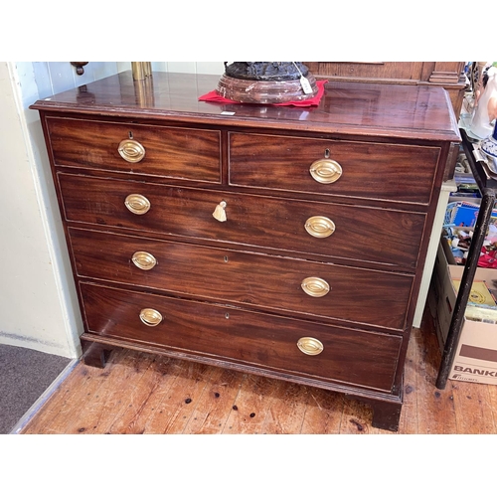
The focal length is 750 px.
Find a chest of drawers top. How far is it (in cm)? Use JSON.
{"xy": [314, 119], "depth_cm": 191.9}
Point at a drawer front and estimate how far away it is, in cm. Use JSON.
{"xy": [248, 221], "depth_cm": 206.7}
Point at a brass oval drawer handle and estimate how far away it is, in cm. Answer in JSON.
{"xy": [325, 171], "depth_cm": 192.8}
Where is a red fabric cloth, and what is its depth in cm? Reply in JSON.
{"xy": [295, 103], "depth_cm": 202.6}
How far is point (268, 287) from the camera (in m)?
2.160
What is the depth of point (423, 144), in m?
1.847
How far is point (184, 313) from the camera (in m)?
2.313
